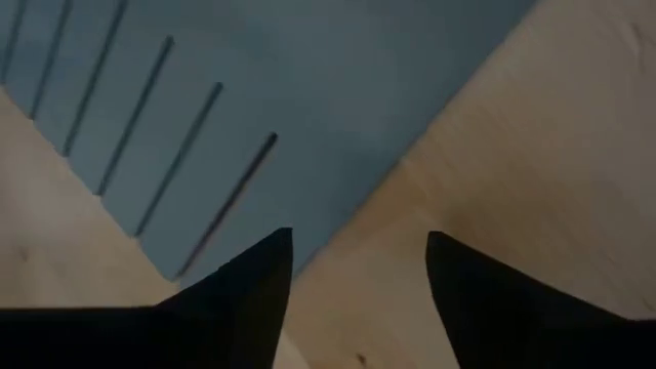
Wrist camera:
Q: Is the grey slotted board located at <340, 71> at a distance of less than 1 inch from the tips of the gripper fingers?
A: No.
